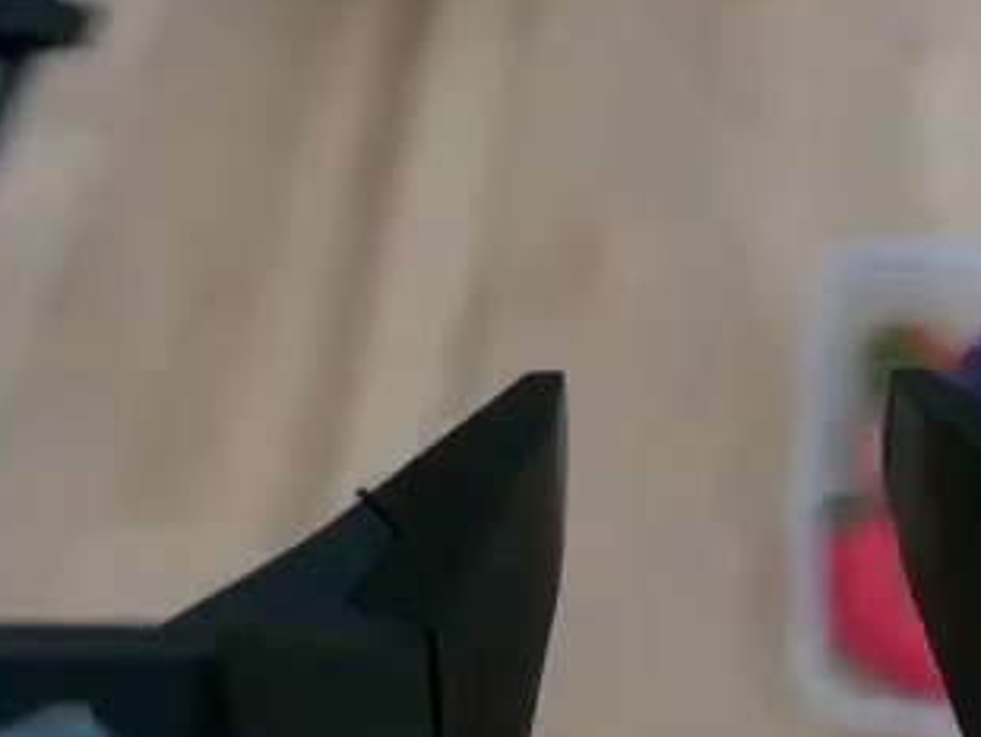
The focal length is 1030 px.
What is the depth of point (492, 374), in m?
0.41
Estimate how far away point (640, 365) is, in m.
0.42
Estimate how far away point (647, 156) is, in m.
0.47
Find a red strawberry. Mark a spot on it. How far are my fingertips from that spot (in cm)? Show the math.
Where the fingertips would meet: pixel (724, 415), depth: about 10.9 cm
Red strawberry: pixel (878, 627), depth: about 32.8 cm
Ahead = object depth - fingertip depth = 32.8 - 10.9 = 21.9 cm
Right of the fingertips: about 7.1 cm
Down from the fingertips: about 10.6 cm
Total distance = sqrt(ahead^2 + right^2 + down^2) = sqrt(21.9^2 + 7.1^2 + 10.6^2) = 25.3 cm
